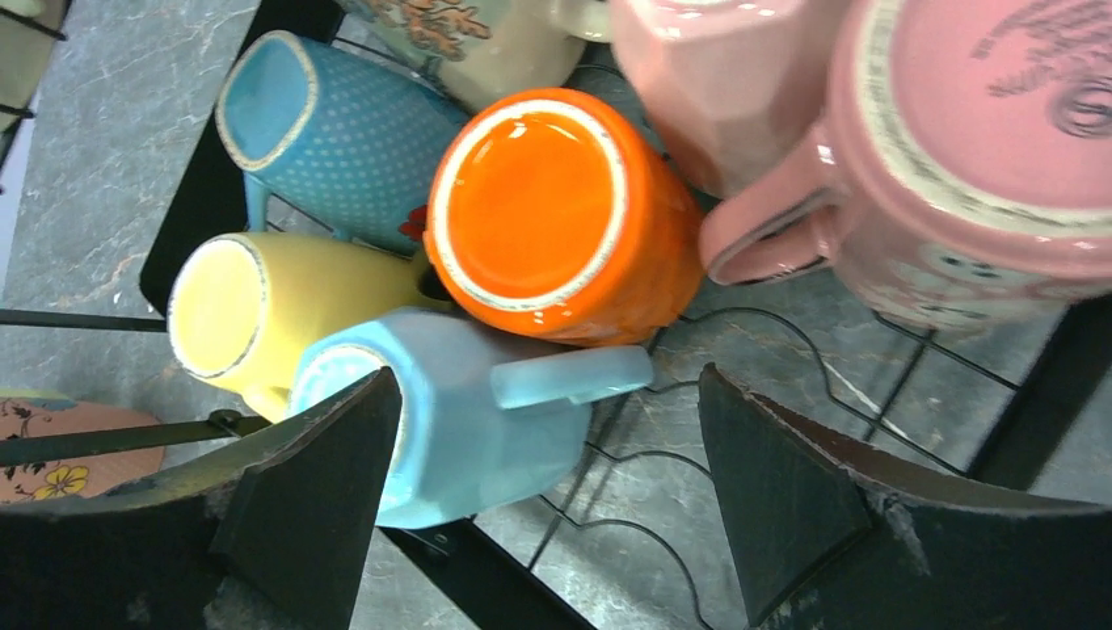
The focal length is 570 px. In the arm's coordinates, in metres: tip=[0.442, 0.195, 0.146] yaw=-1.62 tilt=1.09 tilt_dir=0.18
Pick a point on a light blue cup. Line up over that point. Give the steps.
Light blue cup: pixel (500, 393)
Going straight down, the gripper lands at: (629, 389)
Offset right in the image ≈ -0.029 m
Offset up in the image ≈ -0.001 m
Image right, in the arm's axes = (cos(yaw), sin(yaw)) = (cos(-1.62), sin(-1.62)) = (-0.049, -0.999)
Image up, in the arm's axes = (-sin(yaw), cos(yaw)) = (0.999, -0.049)
Move = offset right × image right + offset up × image up = -0.029 × (-0.049, -0.999) + (-0.001) × (0.999, -0.049) = (0.000, 0.029) m
New position = tip + move = (0.442, 0.195) + (0.000, 0.029) = (0.442, 0.224) m
Distance to move = √(0.000² + 0.029²) = 0.029 m
Lined up to begin with (within 0.02 m)? 0.029 ≥ 0.02, so no
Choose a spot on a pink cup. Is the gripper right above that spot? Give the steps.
Pink cup: pixel (939, 190)
Going straight down, the gripper lands at: (629, 389)
Offset right in the image ≈ 0.089 m
Offset up in the image ≈ 0.034 m
Image right, in the arm's axes = (cos(yaw), sin(yaw)) = (cos(-1.62), sin(-1.62)) = (-0.049, -0.999)
Image up, in the arm's axes = (-sin(yaw), cos(yaw)) = (0.999, -0.049)
Move = offset right × image right + offset up × image up = 0.089 × (-0.049, -0.999) + 0.034 × (0.999, -0.049) = (0.030, -0.091) m
New position = tip + move = (0.442, 0.195) + (0.030, -0.091) = (0.472, 0.104) m
Distance to move = √(0.030² + (-0.091)²) = 0.096 m
Lined up (within 0.02 m)? 0.096 ≥ 0.02, so no
